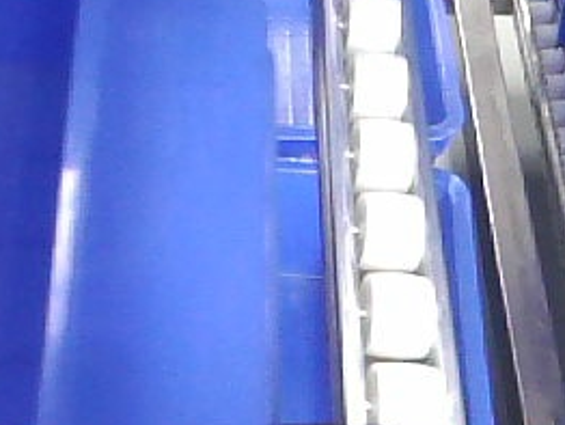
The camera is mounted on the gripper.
In this picture, how far from the camera is pixel (143, 143)?
11.0 centimetres
Estimate depth: pixel (126, 89).
11.4 centimetres
is pixel (199, 328) behind pixel (354, 344) depth-wise
Return a boolean.
False
Depth comparison between pixel (445, 406) and pixel (266, 139): which is farther?
Pixel (445, 406)
